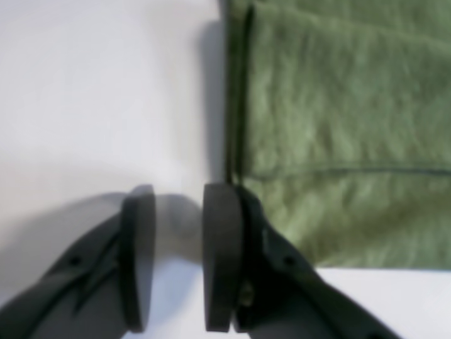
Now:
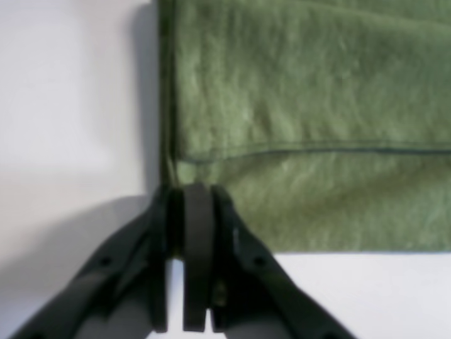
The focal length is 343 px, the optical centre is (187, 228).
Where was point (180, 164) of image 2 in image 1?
[245, 180]
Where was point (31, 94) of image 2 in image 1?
[104, 103]
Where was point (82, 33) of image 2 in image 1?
[154, 45]
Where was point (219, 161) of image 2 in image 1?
[282, 179]
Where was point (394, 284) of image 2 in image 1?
[436, 300]
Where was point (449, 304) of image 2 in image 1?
out of view
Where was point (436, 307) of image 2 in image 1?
out of view
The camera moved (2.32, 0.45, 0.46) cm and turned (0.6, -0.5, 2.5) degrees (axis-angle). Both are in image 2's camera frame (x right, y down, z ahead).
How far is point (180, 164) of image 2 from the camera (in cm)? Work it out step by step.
Same point in image 1: (245, 180)
Lens distortion: small
Corrected for the turn = (245, 180) rotated by (-0.6, 0.5, -2.5) degrees = (246, 181)
Parallax in x = 246 - 180 = 66 px
Pixels from centre = 246 - 187 = 59 px
Depth = (focal length * move right - pixels from centre * move ahead) / parallax = (343 * 2.32 - 59 * 0.46) / 66 = (795.76 - 27.14) / 66 = 768.62 / 66 = 11.6 cm
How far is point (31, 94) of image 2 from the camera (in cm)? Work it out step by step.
Same point in image 1: (104, 103)
Lens distortion: small
Corrected for the turn = (104, 103) rotated by (-0.6, 0.5, -2.5) degrees = (102, 111)
Parallax in x = 102 - 31 = 71 px
Pixels from centre = 102 - 187 = -85 px
Depth = (focal length * move right - pixels from centre * move ahead) / parallax = (343 * 2.32 - (-85) * 0.46) / 71 = (795.76 - (-39.1)) / 71 = 834.86 / 71 = 11.8 cm
